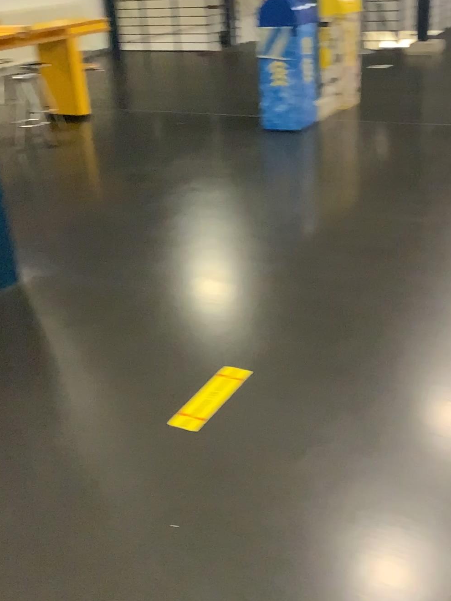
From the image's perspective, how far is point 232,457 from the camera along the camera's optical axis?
224cm

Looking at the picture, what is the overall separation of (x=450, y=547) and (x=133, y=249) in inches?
95.6

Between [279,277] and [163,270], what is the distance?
0.59 m

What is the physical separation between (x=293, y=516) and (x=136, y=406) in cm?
75

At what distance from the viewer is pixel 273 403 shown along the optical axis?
8.18 feet

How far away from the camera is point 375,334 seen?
9.40 feet

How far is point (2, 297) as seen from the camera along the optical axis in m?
3.40

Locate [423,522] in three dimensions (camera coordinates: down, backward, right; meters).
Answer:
(0.59, -1.94, 0.52)

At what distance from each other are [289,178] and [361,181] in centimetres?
48

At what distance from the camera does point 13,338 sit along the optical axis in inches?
120

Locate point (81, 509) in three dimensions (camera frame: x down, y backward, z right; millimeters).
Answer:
(585, -2083, -403)

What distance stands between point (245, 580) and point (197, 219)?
2.67 meters

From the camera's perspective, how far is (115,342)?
2955mm

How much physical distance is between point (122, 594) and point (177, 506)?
0.32 m

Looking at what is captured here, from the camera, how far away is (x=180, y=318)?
311 centimetres

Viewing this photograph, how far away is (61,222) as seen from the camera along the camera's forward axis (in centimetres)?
432

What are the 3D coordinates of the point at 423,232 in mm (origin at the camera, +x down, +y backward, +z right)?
(-357, -3797, 1042)

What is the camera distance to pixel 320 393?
253 cm
